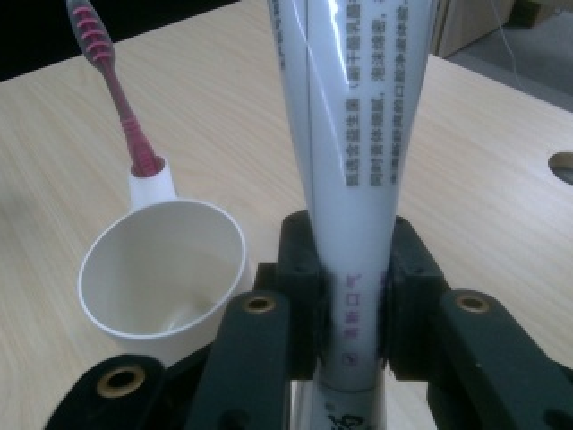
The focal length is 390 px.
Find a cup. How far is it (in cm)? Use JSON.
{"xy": [165, 273], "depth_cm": 23.0}
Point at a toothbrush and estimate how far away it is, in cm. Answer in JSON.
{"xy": [88, 27], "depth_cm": 15.9}
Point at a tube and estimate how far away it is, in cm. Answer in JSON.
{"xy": [351, 42], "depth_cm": 6.3}
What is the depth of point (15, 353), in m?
0.251
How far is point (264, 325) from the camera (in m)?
0.063
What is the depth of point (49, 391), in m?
0.236
